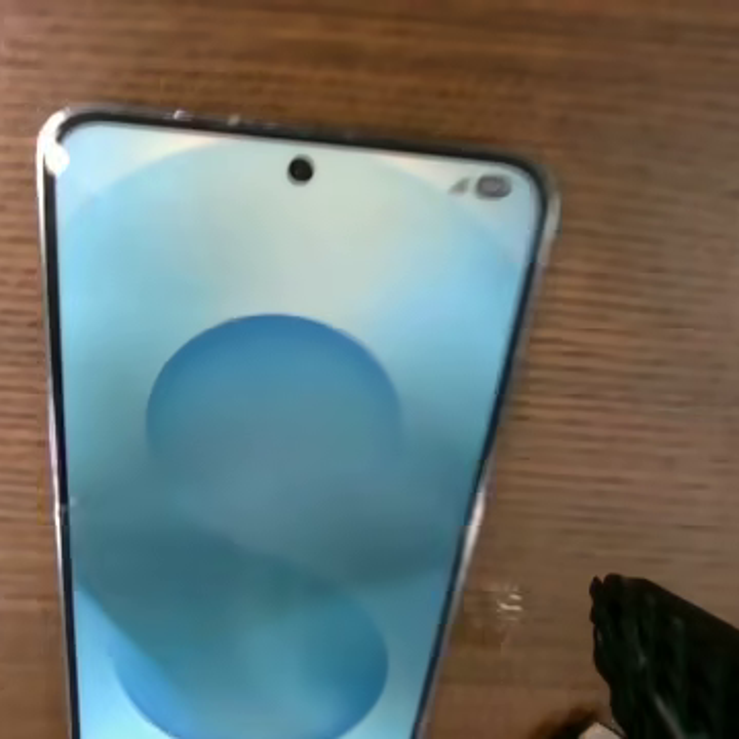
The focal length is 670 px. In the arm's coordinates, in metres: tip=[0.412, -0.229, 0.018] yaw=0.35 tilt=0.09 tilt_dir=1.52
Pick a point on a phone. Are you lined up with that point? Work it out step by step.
Phone: at (282, 413)
Going straight down, the gripper lands at: (291, 517)
Gap right in the image ≈ -0.002 m
Gap up in the image ≈ 0.020 m
Image right, in the arm's axes = (cos(yaw), sin(yaw)) = (cos(0.35), sin(0.35)) = (0.939, 0.343)
Image up, in the arm's axes = (-sin(yaw), cos(yaw)) = (-0.343, 0.939)
Move = gap right × image right + gap up × image up = -0.002 × (0.939, 0.343) + 0.020 × (-0.343, 0.939) = (-0.009, 0.018) m
New position = tip + move = (0.412, -0.229) + (-0.009, 0.018) = (0.403, -0.211) m
Length of the move = √((-0.009)² + 0.018²) = 0.02012 m
Lined up (within 0.02 m)? 0.02012 ≥ 0.02, so no
